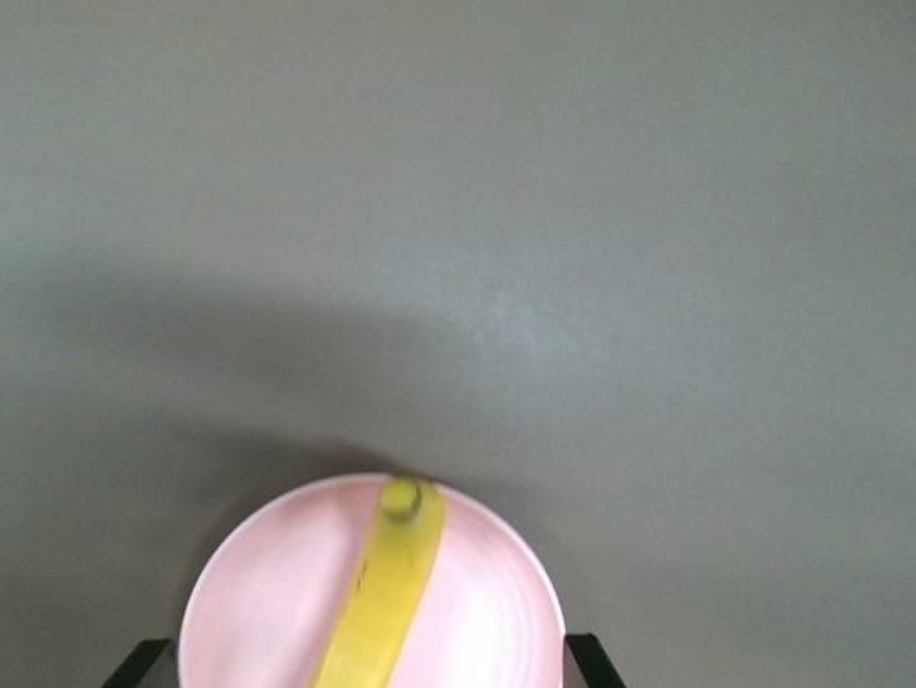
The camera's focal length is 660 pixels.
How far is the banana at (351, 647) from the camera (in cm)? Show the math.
True size ≈ 3.2 cm
Edge pixels: (329, 639), (394, 664)
Size in pixels = √((394 - 329)² + (664 - 639)²) = 70 px
Depth = focal length × true size / size in pixels = 660 × 3.2 / 70 = 30.2 cm
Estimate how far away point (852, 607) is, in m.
0.351
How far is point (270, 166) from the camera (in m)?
0.319
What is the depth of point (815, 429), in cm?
33.9
